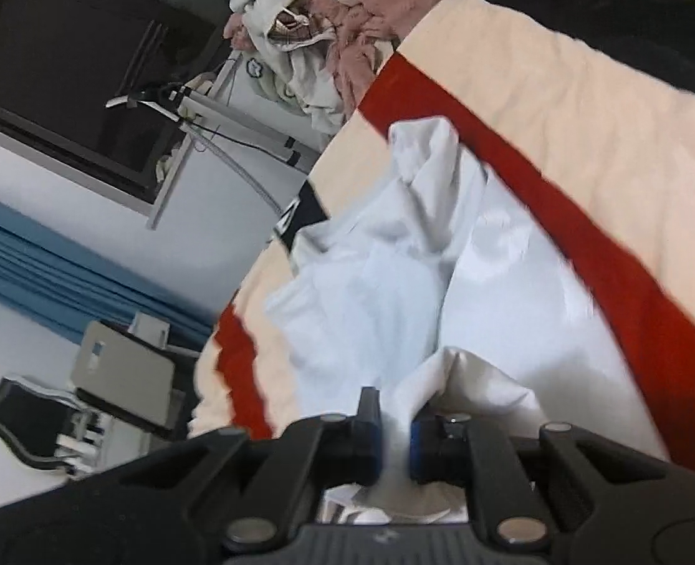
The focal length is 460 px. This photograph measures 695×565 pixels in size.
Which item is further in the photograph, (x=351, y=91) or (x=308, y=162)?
(x=308, y=162)

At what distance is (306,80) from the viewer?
117.7 centimetres

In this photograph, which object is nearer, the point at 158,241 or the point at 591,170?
the point at 591,170

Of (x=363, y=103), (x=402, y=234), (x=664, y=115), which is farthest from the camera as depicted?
(x=363, y=103)

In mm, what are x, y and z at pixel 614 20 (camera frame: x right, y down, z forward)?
(216, -219, 290)

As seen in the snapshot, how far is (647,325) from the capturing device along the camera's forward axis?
0.195 m

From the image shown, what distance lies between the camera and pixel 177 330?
2058 millimetres

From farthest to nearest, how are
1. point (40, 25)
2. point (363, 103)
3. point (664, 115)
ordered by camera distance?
1. point (40, 25)
2. point (363, 103)
3. point (664, 115)

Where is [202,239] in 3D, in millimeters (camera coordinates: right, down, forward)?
(-643, -191, 1970)

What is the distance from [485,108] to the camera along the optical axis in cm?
39.6

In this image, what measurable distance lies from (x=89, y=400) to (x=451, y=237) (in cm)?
133.4

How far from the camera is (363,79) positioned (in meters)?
1.096

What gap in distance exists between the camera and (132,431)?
145.0 cm

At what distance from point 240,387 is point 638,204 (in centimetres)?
53.9

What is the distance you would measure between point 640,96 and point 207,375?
71.4 centimetres

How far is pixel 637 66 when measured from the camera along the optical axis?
26.4 cm

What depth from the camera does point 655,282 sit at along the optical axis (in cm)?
20.1

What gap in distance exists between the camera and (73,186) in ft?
5.717

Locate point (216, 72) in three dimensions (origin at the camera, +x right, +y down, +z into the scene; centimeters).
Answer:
(-52.5, -81.8, 162.9)

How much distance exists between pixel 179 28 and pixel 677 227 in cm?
187.5

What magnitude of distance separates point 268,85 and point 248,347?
104.0 centimetres

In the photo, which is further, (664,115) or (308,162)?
(308,162)

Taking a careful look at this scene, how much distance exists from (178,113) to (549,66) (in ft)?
4.355
